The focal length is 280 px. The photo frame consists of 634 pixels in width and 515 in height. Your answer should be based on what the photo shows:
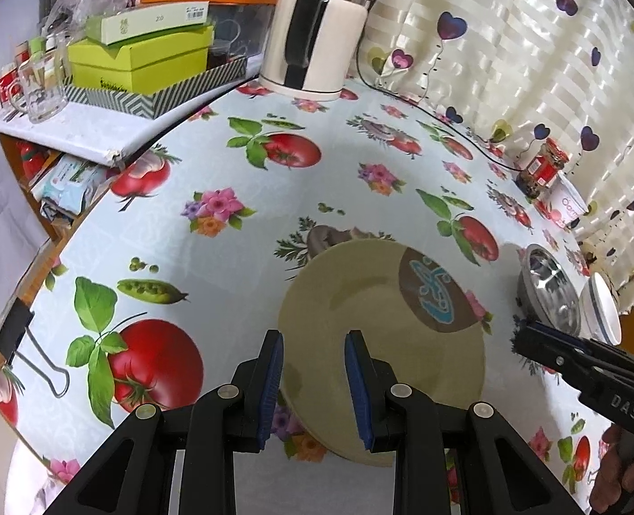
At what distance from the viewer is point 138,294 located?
0.16 meters

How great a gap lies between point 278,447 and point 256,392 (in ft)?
0.29

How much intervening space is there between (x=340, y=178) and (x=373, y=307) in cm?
15.5

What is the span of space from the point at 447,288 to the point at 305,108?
31.4cm

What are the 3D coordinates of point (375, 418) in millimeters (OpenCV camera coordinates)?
(17, 46, 69)

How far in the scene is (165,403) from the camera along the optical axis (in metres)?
0.13

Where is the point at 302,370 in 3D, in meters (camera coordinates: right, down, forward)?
(-0.008, 0.059, 0.135)

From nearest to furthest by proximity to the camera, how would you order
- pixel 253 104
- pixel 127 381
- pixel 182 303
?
1. pixel 127 381
2. pixel 182 303
3. pixel 253 104

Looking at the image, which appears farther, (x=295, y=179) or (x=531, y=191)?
(x=531, y=191)

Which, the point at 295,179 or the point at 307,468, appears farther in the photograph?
the point at 295,179

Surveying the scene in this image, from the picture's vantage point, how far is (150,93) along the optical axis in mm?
280

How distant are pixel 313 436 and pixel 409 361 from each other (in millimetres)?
80

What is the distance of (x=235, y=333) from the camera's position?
167 millimetres

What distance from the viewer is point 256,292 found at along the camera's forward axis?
18.7 cm

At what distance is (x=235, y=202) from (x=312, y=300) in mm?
121

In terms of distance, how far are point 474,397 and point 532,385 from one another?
0.434ft

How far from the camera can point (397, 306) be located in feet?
0.59

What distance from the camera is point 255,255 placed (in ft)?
0.67

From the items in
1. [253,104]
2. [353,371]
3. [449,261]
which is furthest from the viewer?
[253,104]

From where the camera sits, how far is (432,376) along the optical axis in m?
0.16

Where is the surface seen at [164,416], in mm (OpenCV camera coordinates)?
(-47, 49, 66)

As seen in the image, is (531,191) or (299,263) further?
(531,191)

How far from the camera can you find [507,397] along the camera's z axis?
185 millimetres
